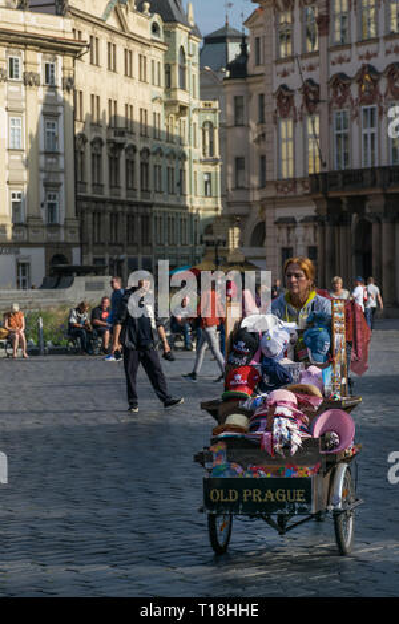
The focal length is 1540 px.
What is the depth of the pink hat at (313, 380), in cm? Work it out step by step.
Edge pixels: (301, 370), (323, 392)
True size ≈ 19.1 cm
Size in pixels = √((323 − 301)² + (392 − 370)²) = 31 px
Distance = focal length × true size ÷ size in pixels = 1540 × 19.1 ÷ 31 = 948.8 cm
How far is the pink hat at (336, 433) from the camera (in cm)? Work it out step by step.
Edge pixels: (310, 430), (355, 430)
True size ≈ 26.7 cm
Size in pixels = 355 − 310 = 45 px
Distance = focal length × true size ÷ size in pixels = 1540 × 26.7 ÷ 45 = 913.7 cm
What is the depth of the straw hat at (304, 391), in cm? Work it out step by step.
Edge pixels: (286, 387), (321, 393)
True size ≈ 21.7 cm
Size in pixels = √((321 − 286)² + (393 − 387)²) = 36 px
Distance = focal length × true size ÷ size in pixels = 1540 × 21.7 ÷ 36 = 928.3 cm
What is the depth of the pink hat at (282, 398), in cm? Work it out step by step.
Edge pixels: (266, 398), (297, 399)
True size ≈ 17.6 cm
Size in pixels = √((297 − 266)² + (399 − 398)²) = 31 px
Distance = focal length × true size ÷ size in pixels = 1540 × 17.6 ÷ 31 = 874.3 cm
